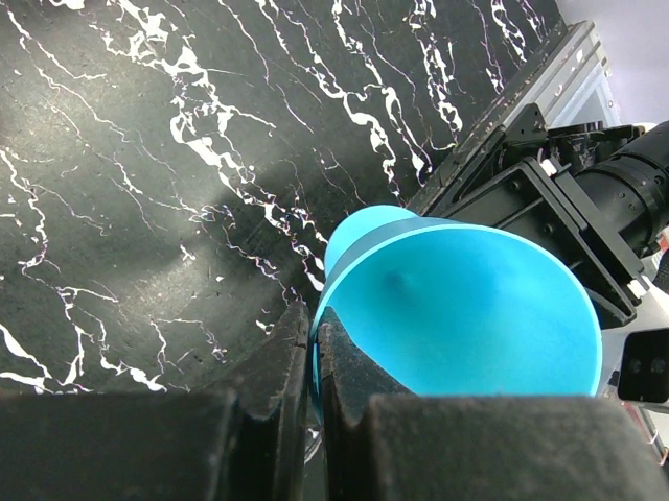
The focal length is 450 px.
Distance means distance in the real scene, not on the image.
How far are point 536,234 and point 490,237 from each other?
0.395 ft

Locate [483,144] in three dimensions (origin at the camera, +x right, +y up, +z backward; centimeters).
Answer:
(18.0, 12.9, -55.6)

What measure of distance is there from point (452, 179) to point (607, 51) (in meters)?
0.384

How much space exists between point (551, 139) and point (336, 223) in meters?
0.255

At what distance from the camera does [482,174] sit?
55.2 cm

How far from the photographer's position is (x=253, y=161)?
0.387 metres

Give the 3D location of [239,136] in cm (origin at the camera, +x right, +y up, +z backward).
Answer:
(-8.0, 9.6, -37.9)

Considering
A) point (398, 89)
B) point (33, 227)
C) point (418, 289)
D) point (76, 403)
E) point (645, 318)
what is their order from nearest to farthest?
point (76, 403) < point (418, 289) < point (645, 318) < point (33, 227) < point (398, 89)

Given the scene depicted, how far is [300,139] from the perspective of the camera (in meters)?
0.413

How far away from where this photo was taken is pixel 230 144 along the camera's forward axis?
1.230 feet

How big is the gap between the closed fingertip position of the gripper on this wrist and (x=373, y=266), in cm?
6.6

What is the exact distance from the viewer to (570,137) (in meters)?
0.466

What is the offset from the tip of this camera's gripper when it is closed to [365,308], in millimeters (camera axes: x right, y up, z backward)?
(21, -7, -52)

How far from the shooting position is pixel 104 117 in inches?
12.57

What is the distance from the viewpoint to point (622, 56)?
68.0 cm

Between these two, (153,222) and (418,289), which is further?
(153,222)

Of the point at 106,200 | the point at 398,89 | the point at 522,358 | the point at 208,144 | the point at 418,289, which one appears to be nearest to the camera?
the point at 522,358

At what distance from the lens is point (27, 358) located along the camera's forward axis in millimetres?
300

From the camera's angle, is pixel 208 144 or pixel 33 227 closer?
pixel 33 227

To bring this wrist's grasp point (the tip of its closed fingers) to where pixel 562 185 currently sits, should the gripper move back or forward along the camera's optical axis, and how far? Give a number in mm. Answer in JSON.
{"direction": "forward", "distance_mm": 100}

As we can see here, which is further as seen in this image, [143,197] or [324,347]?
[143,197]

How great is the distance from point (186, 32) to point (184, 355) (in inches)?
10.10

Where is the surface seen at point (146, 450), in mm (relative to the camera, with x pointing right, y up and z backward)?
(-13, -14, -30)

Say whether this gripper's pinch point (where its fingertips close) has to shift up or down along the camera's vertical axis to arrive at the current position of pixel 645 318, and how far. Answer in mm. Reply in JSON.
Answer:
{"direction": "down", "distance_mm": 20}

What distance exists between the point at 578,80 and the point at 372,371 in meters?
0.731

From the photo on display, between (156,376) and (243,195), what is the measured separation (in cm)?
16.3

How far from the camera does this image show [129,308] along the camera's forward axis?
337 mm
